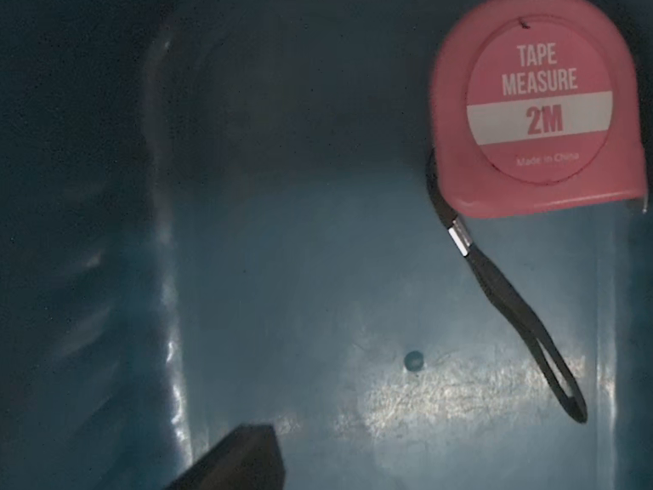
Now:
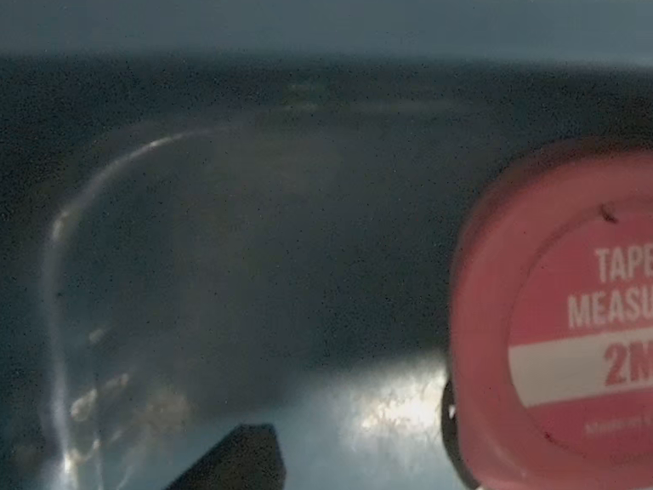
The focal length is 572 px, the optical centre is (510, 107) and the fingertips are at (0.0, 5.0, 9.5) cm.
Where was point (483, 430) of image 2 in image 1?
[452, 167]
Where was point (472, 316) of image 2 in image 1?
[442, 87]
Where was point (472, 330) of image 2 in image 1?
[442, 96]
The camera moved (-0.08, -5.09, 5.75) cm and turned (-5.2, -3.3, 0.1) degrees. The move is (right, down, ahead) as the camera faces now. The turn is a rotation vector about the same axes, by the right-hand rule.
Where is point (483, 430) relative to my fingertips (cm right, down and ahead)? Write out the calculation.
Same point in image 1: (452, 167)
Lens distortion: small
With the camera's turn undone = (452, 167) rotated by (5.2, 3.3, -0.1) degrees = (485, 115)
Shift in y = 115 - 430 = -315 px
Pixels from centre = 115 - 107 = 8 px
Depth = (focal length · move down - pixels from centre · move ahead) / shift = (572 · (-5.09) - 8 · 5.75) / (-315) = (-2911.48 - 46) / (-315) = -2957.48 / (-315) = 9.4 cm
Right of the camera ≈ -0.5 cm
Down from the camera ≈ 5.0 cm
From the fingertips = (right, down, depth) - fingertips = (-0.5, 5.0, 9.4) - (0.0, 5.0, 9.5) = (-0.5, 0.0, -0.1) cm
Would the fingertips close on that exact spot? yes
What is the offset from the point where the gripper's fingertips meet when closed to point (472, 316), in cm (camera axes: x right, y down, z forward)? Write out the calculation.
Same point in image 1: (442, 87)
Lens distortion: small
With the camera's turn undone = (442, 87) rotated by (5.2, 3.3, -0.1) degrees = (475, 35)
Shift in y = 35 - 316 = -281 px
Pixels from centre = 35 - 107 = -72 px
Depth = (focal length · move down - pixels from centre · move ahead) / shift = (572 · (-5.09) - (-72) · 5.75) / (-281) = (-2911.48 - (-414)) / (-281) = -2497.48 / (-281) = 8.9 cm
Right of the camera ≈ -0.6 cm
Down from the camera ≈ 3.1 cm
From the fingertips = (right, down, depth) - fingertips = (-0.6, 3.1, 8.9) - (0.0, 5.0, 9.5) = (-0.6, -1.9, -0.6) cm
Would the fingertips close on that exact spot? no
